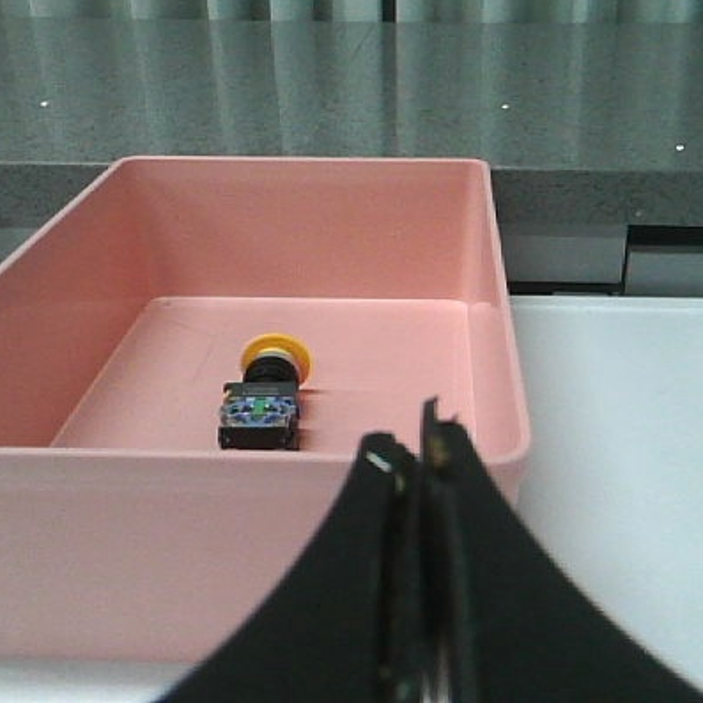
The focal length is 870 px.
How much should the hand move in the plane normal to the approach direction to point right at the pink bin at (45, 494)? Left 122 millimeters and down 105 millimeters.
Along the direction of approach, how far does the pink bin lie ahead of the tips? 147 millimeters.
